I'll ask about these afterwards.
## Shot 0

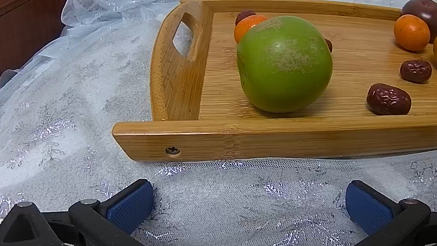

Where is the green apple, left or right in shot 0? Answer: right
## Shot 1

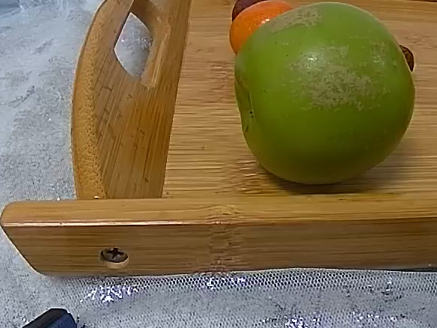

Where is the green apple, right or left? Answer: right
